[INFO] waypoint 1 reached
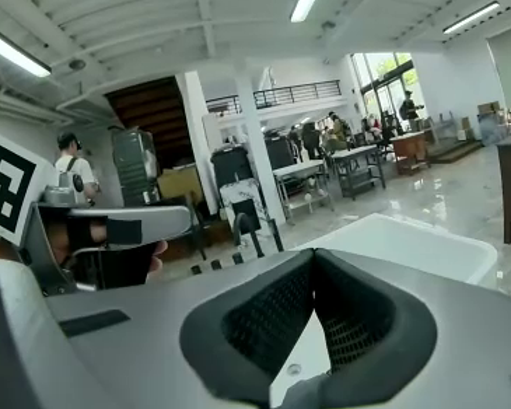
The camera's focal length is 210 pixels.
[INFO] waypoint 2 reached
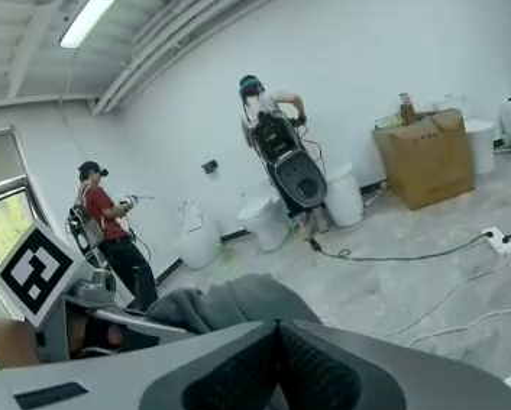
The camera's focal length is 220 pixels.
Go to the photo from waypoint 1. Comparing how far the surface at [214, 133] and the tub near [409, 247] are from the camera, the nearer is the tub near [409, 247].
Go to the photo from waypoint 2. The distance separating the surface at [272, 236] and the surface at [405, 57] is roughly 7.4 feet.
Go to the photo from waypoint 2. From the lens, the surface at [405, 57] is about 5.4 feet away.
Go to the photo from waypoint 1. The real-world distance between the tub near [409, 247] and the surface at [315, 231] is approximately 5.9 feet.
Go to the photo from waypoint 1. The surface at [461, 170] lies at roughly 7.9 feet from the camera.
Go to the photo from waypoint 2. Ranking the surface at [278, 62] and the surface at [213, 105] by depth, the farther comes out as the surface at [213, 105].
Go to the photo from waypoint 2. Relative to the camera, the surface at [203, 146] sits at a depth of 8.9 feet.
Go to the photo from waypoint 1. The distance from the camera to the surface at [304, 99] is 14.9 feet.
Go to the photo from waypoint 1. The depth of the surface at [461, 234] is 4.3 feet.
